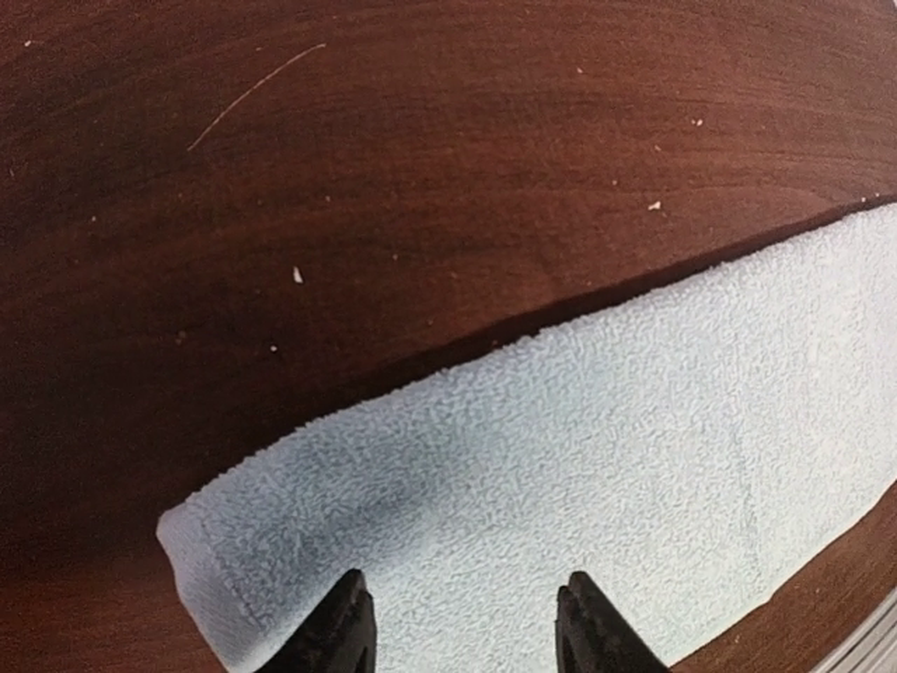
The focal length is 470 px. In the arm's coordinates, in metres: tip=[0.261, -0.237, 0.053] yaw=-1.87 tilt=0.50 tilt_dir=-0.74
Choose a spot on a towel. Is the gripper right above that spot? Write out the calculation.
Towel: at (674, 445)
Going straight down, the gripper lands at: (435, 534)
Offset right in the picture ≈ 0.084 m
Offset up in the picture ≈ 0.022 m
Picture right, in the arm's axes = (cos(yaw), sin(yaw)) = (cos(-1.87), sin(-1.87)) = (-0.295, -0.956)
Picture up, in the arm's axes = (-sin(yaw), cos(yaw)) = (0.956, -0.295)
Move = offset right × picture right + offset up × picture up = 0.084 × (-0.295, -0.956) + 0.022 × (0.956, -0.295) = (-0.004, -0.087) m
Goal = tip + move = (0.261, -0.237) + (-0.004, -0.087) = (0.257, -0.324) m
Distance to move = √((-0.004)² + (-0.087)²) = 0.087 m
Lined up (within 0.02 m)? 0.087 ≥ 0.02, so no
